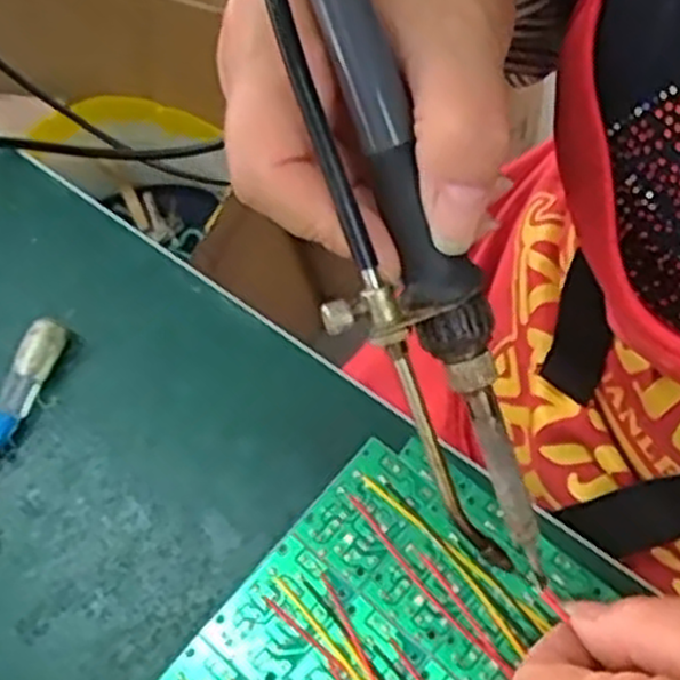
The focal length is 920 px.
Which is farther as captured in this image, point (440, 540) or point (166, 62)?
point (166, 62)

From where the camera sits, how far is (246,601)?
255 mm

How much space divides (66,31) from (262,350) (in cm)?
67.7

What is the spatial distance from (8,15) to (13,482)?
68.6 cm

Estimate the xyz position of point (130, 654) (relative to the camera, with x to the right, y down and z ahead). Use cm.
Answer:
(-6.9, 10.6, 32.5)

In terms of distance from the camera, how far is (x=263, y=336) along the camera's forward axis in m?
0.367

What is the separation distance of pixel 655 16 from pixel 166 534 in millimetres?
237

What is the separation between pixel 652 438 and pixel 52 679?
219mm

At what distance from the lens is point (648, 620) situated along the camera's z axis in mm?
203

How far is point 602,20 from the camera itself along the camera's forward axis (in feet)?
0.794

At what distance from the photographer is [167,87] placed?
3.272 ft

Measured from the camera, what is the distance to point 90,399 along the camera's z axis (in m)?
0.365

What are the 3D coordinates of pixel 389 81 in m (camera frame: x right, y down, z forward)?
(0.012, -0.060, 0.212)

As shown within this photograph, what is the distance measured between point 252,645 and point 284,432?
0.107 metres

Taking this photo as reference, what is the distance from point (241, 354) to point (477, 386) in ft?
0.510

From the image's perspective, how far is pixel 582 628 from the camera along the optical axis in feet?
0.726

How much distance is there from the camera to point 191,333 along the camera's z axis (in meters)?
0.370

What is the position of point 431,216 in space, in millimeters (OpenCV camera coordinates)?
(21, -29, 210)

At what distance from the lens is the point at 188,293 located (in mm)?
378
